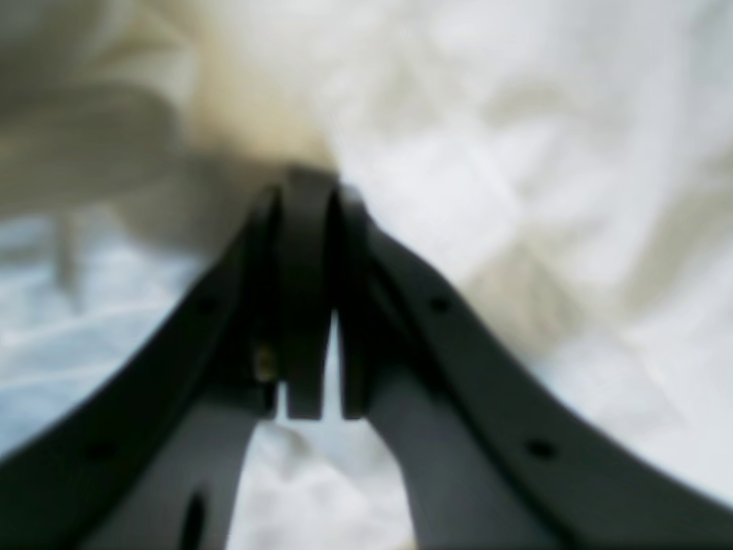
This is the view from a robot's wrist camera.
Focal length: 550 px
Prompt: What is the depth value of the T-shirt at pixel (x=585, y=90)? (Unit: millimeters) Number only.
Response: 153

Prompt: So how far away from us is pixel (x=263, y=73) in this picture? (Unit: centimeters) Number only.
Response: 12.5

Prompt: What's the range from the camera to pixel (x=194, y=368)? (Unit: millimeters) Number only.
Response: 70

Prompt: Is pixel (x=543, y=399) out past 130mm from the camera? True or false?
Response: False

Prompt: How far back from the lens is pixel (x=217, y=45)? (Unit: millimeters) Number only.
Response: 119

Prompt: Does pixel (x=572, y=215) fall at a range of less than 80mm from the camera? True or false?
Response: False

